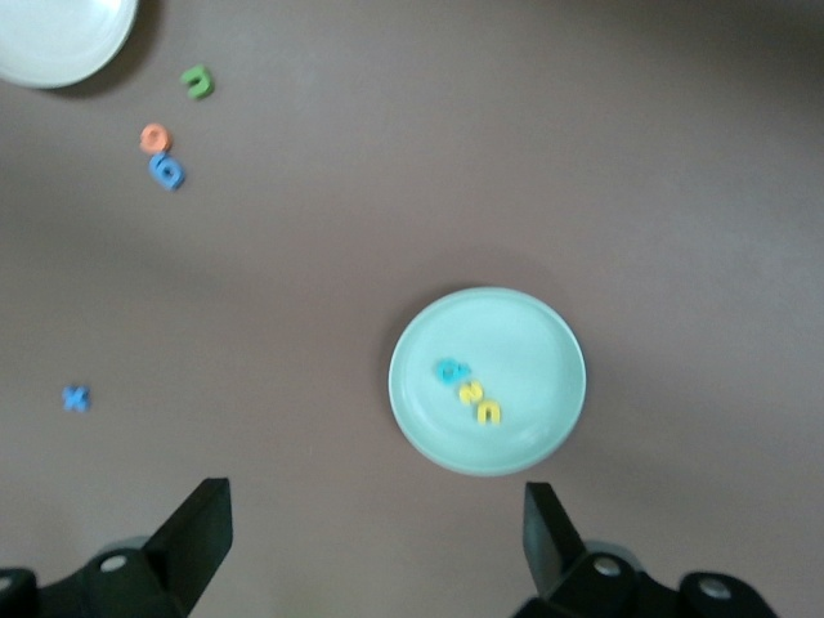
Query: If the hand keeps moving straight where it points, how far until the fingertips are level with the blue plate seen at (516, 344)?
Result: 348 mm
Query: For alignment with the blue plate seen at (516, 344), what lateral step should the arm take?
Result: right 119 mm
